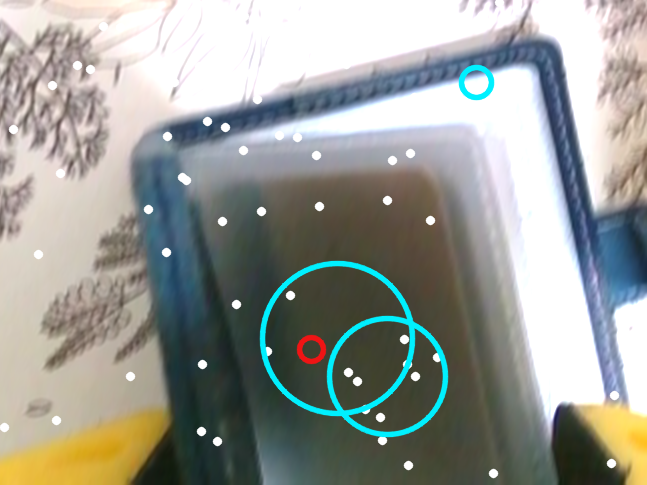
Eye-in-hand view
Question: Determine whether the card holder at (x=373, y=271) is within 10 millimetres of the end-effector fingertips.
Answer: no

